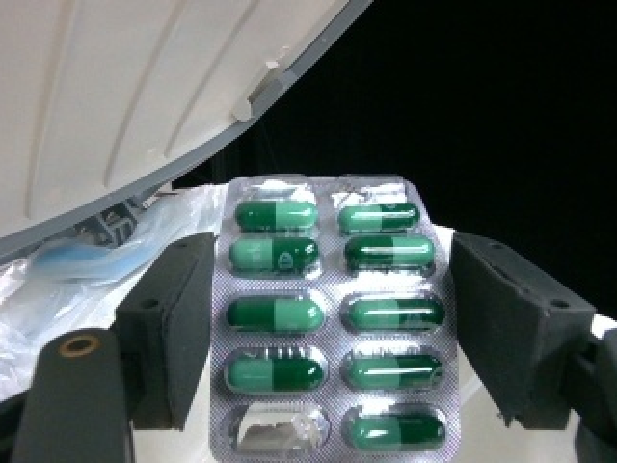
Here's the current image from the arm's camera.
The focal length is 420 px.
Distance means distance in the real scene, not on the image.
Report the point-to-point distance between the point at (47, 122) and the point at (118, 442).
roughly 10cm
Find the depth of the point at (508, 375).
roughly 8cm
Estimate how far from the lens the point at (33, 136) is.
roughly 11cm
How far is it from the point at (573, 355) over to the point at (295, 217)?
roughly 6cm
